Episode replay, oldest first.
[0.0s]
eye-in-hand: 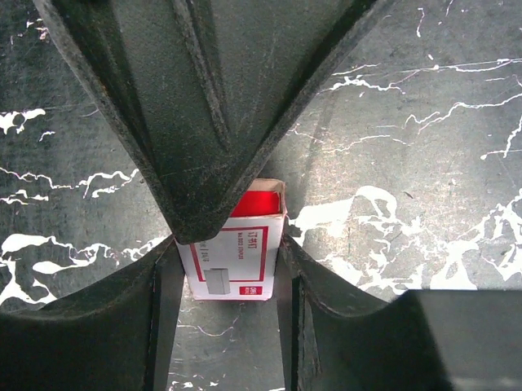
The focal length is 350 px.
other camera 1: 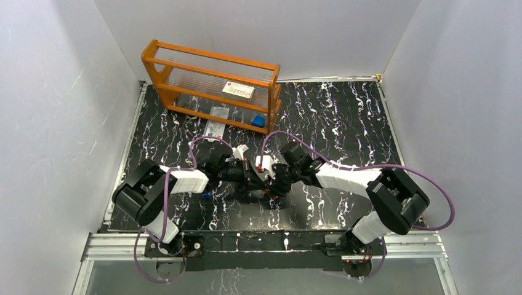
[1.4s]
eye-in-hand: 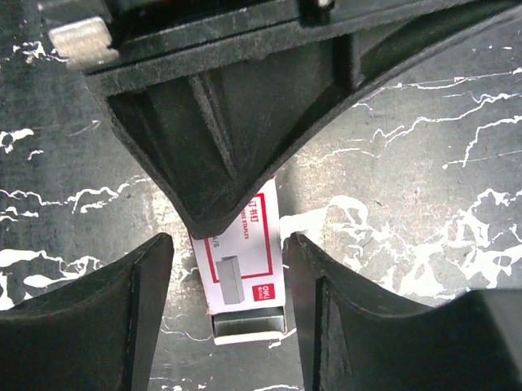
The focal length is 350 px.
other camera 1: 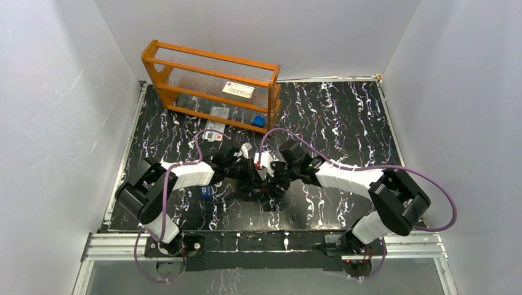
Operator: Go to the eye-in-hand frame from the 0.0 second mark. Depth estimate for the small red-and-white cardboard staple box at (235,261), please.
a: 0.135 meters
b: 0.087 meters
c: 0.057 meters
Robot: a
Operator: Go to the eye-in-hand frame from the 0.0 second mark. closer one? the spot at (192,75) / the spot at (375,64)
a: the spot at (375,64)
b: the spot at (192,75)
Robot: b
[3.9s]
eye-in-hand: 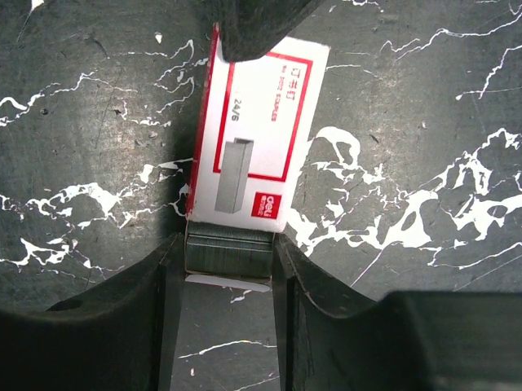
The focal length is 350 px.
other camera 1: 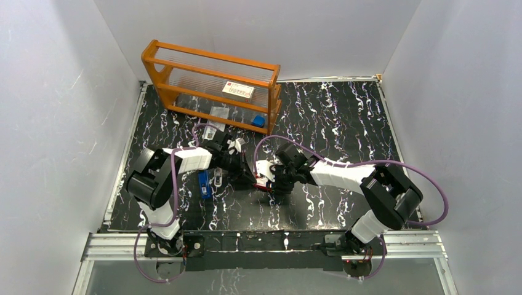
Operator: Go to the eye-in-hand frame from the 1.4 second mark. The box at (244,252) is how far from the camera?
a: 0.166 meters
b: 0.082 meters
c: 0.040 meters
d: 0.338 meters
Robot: a
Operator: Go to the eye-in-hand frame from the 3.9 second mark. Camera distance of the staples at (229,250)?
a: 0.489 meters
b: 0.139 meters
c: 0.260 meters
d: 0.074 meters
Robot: b
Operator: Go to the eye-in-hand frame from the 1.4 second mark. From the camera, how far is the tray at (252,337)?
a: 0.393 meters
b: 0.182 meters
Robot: b
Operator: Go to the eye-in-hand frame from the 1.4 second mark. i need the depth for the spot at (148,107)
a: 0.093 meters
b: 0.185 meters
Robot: a
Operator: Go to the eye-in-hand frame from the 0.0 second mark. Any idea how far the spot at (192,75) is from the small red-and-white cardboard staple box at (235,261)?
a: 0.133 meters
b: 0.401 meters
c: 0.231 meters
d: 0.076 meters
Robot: d
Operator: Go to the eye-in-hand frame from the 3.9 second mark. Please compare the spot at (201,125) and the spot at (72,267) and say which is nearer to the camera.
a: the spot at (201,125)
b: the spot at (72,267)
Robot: a
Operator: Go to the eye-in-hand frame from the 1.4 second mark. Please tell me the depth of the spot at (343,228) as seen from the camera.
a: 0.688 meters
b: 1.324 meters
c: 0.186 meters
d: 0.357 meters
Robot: c
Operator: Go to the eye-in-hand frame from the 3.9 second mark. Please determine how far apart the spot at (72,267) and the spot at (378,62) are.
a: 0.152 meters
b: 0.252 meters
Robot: a
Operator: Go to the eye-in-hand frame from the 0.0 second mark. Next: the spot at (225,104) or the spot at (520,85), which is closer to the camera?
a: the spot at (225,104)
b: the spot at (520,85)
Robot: a
